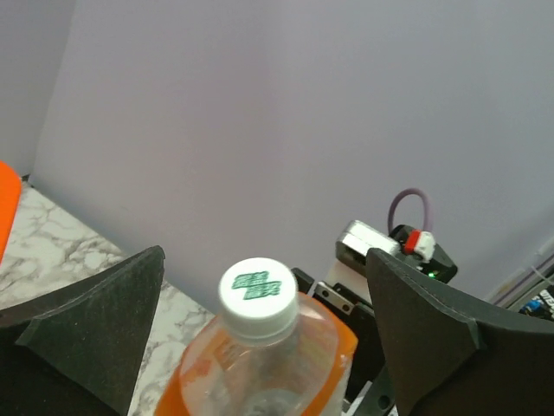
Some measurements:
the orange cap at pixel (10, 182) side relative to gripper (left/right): left
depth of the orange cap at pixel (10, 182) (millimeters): 299
